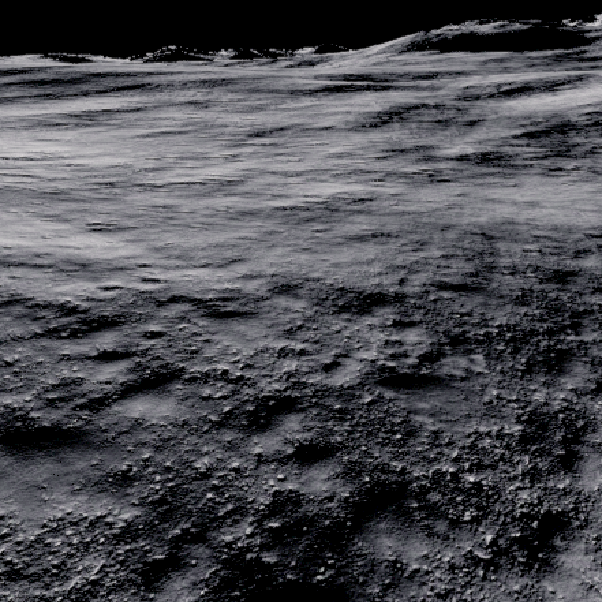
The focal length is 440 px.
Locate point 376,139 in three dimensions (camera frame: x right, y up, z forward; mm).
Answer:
(5097, 10826, 28518)

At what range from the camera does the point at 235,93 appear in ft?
184

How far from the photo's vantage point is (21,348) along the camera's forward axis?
8266 millimetres

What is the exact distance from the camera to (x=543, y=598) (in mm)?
4909

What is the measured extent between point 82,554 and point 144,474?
3.62 ft

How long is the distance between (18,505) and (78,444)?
98cm

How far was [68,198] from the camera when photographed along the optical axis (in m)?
16.5

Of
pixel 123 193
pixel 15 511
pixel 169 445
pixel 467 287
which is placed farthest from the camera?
pixel 123 193

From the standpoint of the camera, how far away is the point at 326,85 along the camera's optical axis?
198ft

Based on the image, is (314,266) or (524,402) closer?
(524,402)

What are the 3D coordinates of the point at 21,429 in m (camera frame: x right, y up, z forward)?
(-3.96, -1.82, 6.72)

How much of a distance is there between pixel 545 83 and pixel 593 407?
57.8 m

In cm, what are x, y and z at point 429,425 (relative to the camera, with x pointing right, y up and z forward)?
(213, -203, 709)

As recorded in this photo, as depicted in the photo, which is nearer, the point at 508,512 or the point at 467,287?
the point at 508,512

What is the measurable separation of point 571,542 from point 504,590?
3.97 ft

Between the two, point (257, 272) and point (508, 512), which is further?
point (257, 272)

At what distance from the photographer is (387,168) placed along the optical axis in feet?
71.2

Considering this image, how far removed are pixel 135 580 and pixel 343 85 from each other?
213ft

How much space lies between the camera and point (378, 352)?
28.4 feet

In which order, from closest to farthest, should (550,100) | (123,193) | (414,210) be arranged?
(414,210) < (123,193) < (550,100)

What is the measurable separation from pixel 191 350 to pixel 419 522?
4.98 meters

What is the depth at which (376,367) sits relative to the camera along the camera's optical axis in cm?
823

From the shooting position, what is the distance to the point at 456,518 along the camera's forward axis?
18.9ft
